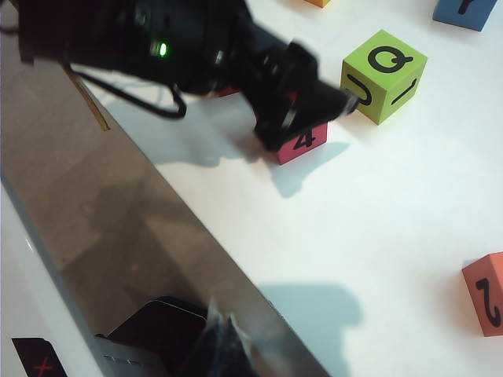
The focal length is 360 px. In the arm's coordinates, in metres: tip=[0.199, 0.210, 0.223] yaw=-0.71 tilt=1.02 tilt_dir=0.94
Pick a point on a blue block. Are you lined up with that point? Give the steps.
Blue block: at (467, 13)
Where the gripper would land if lowered straight down: (282, 353)
Error right in the image ~ 0.195 m
Error up in the image ~ 0.314 m
Image right, in the arm's axes = (cos(yaw), sin(yaw)) = (cos(-0.71), sin(-0.71)) = (0.758, -0.652)
Image up, in the arm's axes = (-sin(yaw), cos(yaw)) = (0.652, 0.758)
Move = error right * image right + error up * image up = 0.195 * (0.758, -0.652) + 0.314 * (0.652, 0.758) = (0.353, 0.111) m
Target = tip + move = (0.199, 0.210) + (0.353, 0.111) = (0.552, 0.321) m
Distance to move = sqrt(0.353**2 + 0.111**2) = 0.370 m
Lined up (within 0.02 m)? 0.370 >= 0.02, so no
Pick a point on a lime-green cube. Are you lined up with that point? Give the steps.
Lime-green cube: at (383, 71)
Where the gripper would land if lowered straight down: (282, 353)
Error right in the image ~ 0.095 m
Error up in the image ~ 0.220 m
Image right, in the arm's axes = (cos(yaw), sin(yaw)) = (cos(-0.71), sin(-0.71)) = (0.758, -0.652)
Image up, in the arm's axes = (-sin(yaw), cos(yaw)) = (0.652, 0.758)
Move = error right * image right + error up * image up = 0.095 * (0.758, -0.652) + 0.220 * (0.652, 0.758) = (0.215, 0.105) m
Target = tip + move = (0.199, 0.210) + (0.215, 0.105) = (0.414, 0.315) m
Distance to move = sqrt(0.215**2 + 0.105**2) = 0.239 m
Lined up (within 0.02 m)? 0.239 >= 0.02, so no
